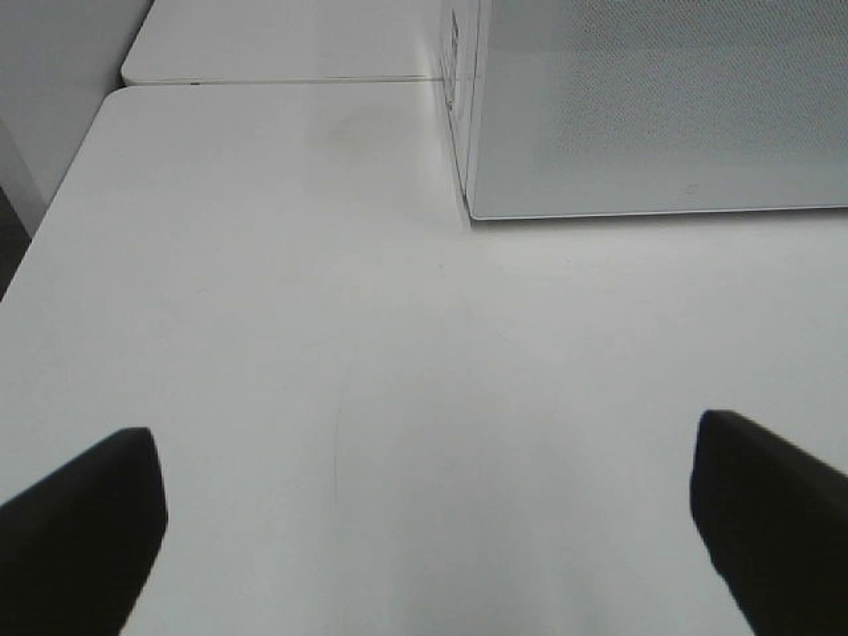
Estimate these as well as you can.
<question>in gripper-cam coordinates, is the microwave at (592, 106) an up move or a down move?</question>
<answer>up</answer>
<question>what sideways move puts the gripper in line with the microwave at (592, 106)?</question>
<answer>right by 5.0in</answer>
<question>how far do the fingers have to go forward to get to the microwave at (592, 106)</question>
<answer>approximately 14.9in</answer>
